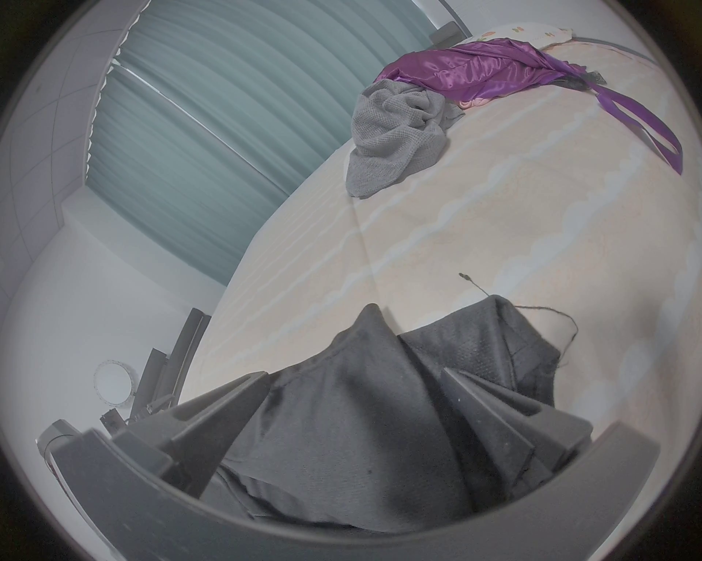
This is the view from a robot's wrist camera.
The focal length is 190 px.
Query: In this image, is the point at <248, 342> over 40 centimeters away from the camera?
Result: No
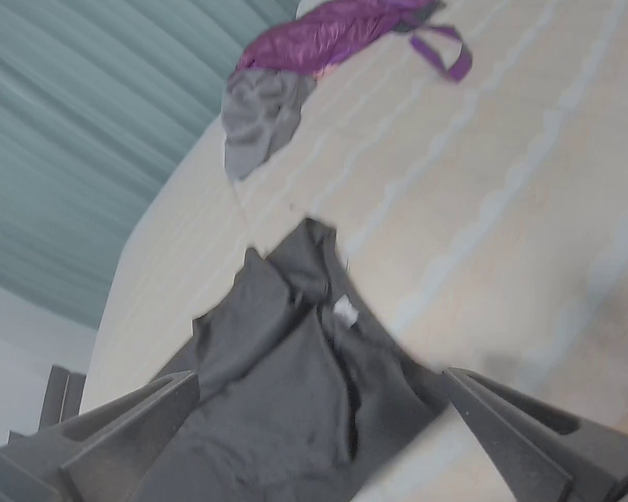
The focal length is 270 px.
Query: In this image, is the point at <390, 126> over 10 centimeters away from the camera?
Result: Yes
